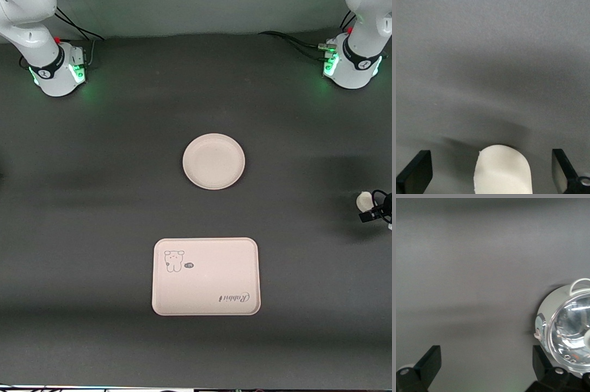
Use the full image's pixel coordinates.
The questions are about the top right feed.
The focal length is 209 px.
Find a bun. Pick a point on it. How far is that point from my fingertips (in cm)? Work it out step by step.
Where the fingertips would meet: at (492, 163), depth ≈ 16.4 cm
Bun: at (503, 178), depth ≈ 14.3 cm
Forward = object depth − fingertip depth = 14.3 − 16.4 = -2.1 cm
Right of the fingertips ≈ 0.9 cm
Down from the fingertips ≈ 0.3 cm
Straight-line distance = √(forward² + right² + down²) = √((-2.1)² + 0.9² + 0.3²) = 2.3 cm
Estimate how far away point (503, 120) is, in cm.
16.5
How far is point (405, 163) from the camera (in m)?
0.184
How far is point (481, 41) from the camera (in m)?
0.145
